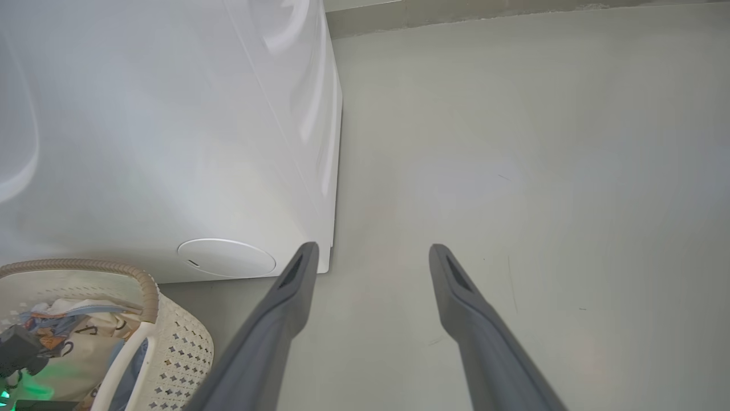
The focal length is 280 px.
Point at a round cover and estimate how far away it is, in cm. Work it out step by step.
Location: (226, 258)
Opposite edges: (176, 250), (275, 266)
Apparent size = √((275 - 176)² + (266 - 250)²) = 100 px
True size ≈ 10.3 cm
Depth = focal length · true size / apparent size = 280 · 10.3 / 100 = 28.8 cm
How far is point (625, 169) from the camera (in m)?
0.39
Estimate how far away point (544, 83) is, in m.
0.53
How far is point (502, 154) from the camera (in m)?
0.44
